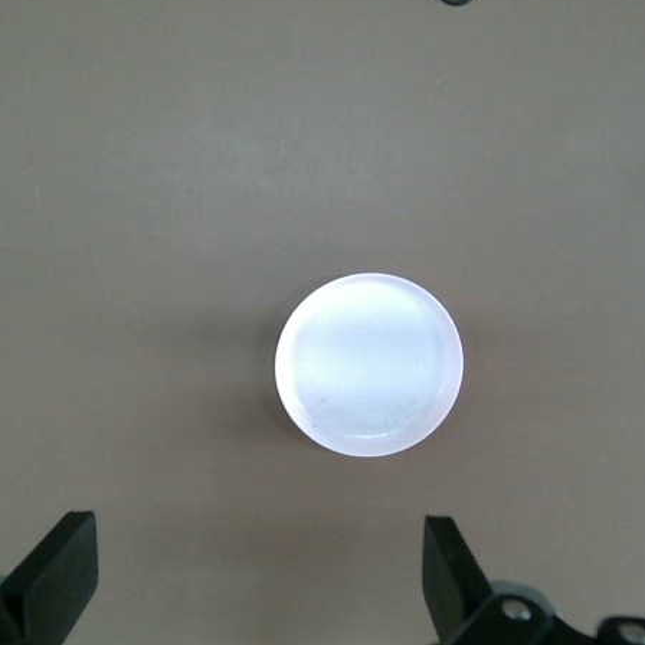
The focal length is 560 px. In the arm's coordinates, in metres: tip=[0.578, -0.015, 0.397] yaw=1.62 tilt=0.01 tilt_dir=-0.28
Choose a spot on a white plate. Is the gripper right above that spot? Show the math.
White plate: pixel (369, 364)
Where the gripper would land: (288, 336)
Gap right in the image: about 0.082 m
Gap up in the image: about -0.032 m
Image right, in the arm's axes = (cos(yaw), sin(yaw)) = (cos(1.62), sin(1.62)) = (-0.049, 0.999)
Image up, in the arm's axes = (-sin(yaw), cos(yaw)) = (-0.999, -0.049)
Move = gap right * image right + gap up * image up = 0.082 * (-0.049, 0.999) + (-0.032) * (-0.999, -0.049) = (0.028, 0.083) m
Target = tip + move = (0.578, -0.015) + (0.028, 0.083) = (0.606, 0.068) m
Distance to move = sqrt(0.028^2 + 0.083^2) = 0.088 m
Lined up (within 0.02 m)? 0.088 >= 0.02, so no
